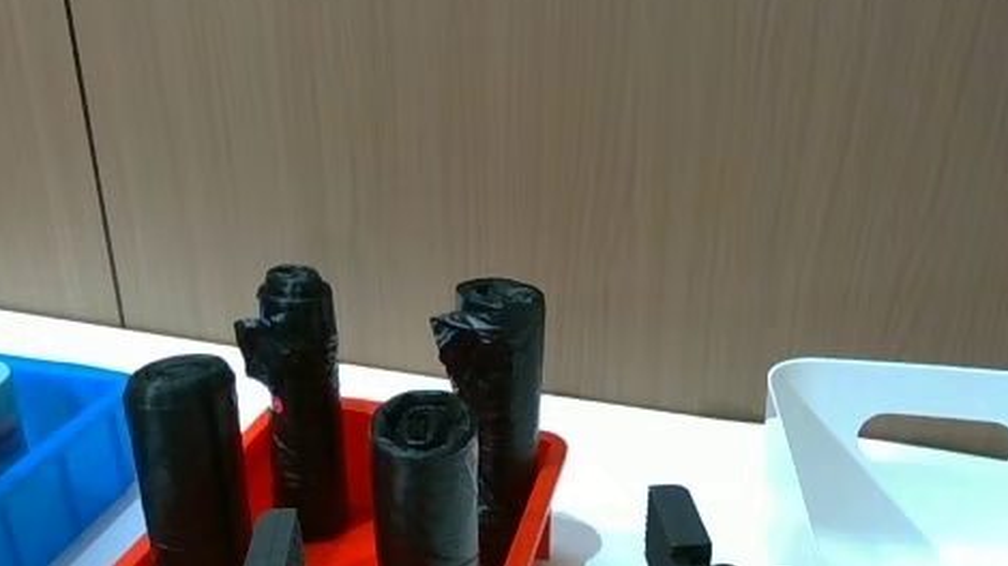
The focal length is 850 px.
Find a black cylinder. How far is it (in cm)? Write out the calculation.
Pixel: (423, 429)
Edge pixels: (377, 551), (478, 552)
Size in the image = √((478 - 377)² + (552 - 551)²) = 101 px
Physical size ≈ 3.9 cm
Distance from the camera = focal length × physical size / size in the image = 850 × 3.9 / 101 = 32.8 cm
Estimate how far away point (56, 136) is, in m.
0.715
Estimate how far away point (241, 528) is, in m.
0.373
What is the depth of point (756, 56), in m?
0.526
